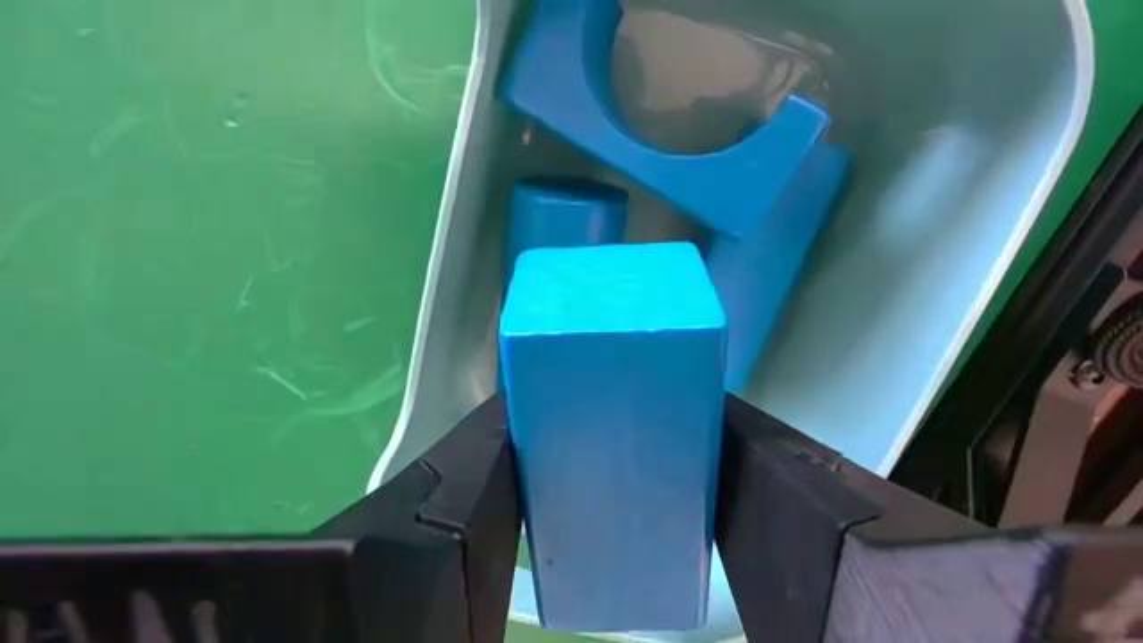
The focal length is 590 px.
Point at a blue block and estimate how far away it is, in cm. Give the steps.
Position in the image: (613, 320)
Endpoints: (513, 437), (720, 437)
Span in pixels = 720 - 513 = 207 px
Physical span ≈ 2.9 cm
Depth = focal length * physical span / span in pixels = 590 * 2.9 / 207 = 8.3 cm
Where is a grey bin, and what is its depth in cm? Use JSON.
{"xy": [951, 81], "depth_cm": 12.4}
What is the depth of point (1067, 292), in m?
0.15
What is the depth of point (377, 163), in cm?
16.3
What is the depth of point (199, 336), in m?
0.19
